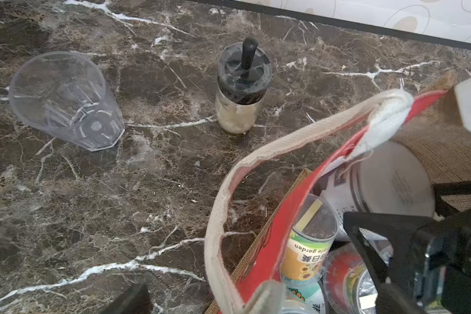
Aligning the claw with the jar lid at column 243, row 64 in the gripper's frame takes 0.021 meters to the left and 0.065 meters up.
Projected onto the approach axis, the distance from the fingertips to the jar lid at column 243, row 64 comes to 0.209 meters.
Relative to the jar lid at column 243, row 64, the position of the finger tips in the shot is lower.
